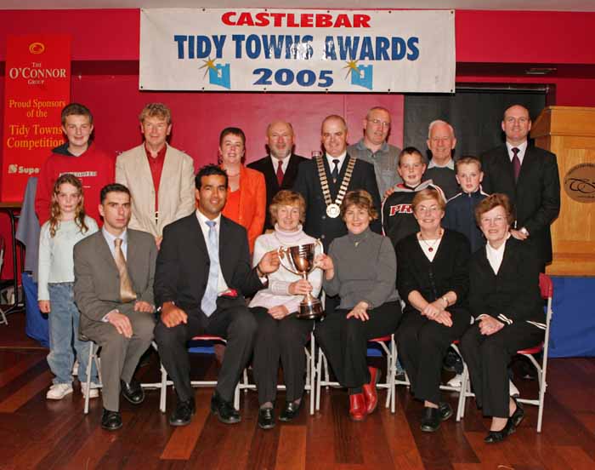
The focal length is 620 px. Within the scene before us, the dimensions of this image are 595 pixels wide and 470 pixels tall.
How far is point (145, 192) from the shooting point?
436 centimetres

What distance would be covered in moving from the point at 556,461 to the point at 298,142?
14.7 ft

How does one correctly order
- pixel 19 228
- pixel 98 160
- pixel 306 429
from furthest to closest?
1. pixel 19 228
2. pixel 98 160
3. pixel 306 429

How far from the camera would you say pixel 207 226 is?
395cm

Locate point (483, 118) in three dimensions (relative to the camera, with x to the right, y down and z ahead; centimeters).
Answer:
(205, -128, 688)

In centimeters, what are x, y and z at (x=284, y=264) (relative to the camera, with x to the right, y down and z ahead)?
(-8, 18, 389)

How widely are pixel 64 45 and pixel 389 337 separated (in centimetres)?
444

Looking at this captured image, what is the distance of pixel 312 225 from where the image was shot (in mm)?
4469

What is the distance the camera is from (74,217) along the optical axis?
412cm

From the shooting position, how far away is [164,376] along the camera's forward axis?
3818 mm

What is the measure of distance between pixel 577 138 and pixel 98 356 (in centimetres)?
399

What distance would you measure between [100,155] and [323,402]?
91.0 inches

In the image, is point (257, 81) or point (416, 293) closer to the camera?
point (416, 293)

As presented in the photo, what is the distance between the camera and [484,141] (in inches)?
272

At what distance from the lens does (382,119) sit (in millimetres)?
4699

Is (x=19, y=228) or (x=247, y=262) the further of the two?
(x=19, y=228)

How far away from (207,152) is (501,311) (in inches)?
160

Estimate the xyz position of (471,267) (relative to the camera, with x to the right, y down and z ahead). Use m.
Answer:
(1.07, 0.20, 3.83)

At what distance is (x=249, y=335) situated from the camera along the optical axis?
3.63 metres

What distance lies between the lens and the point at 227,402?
362cm

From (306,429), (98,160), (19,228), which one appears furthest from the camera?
(19,228)

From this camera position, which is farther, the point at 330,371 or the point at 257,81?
the point at 257,81

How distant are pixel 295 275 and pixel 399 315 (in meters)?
0.70
